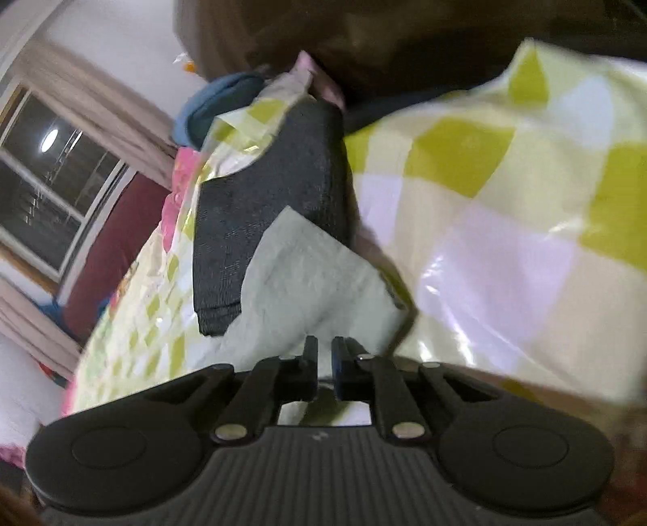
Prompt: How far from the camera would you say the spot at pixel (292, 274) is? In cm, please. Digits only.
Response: 18.6

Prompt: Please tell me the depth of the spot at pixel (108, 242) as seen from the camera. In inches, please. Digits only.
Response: 74.9

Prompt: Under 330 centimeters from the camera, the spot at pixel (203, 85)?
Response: Yes

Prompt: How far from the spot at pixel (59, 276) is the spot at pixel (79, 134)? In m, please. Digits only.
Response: 1.263

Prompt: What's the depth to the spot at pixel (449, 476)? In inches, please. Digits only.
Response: 1.7

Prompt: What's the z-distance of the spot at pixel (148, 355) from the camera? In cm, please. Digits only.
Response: 49.9

